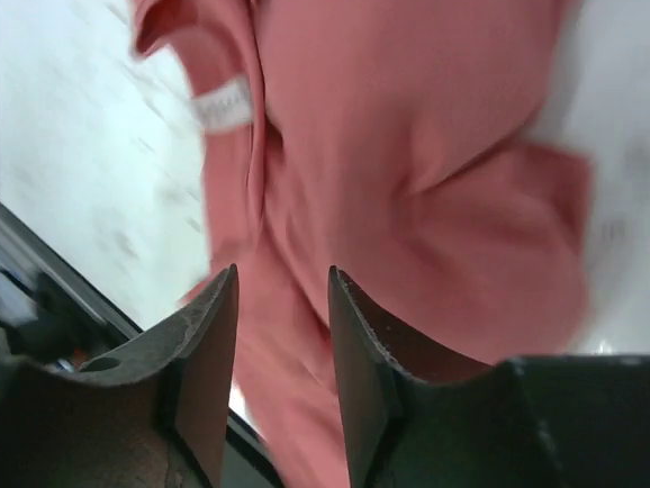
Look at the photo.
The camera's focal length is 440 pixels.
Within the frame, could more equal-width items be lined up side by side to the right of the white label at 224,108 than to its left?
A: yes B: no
A

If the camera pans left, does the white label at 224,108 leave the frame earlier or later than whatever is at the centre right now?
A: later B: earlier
A

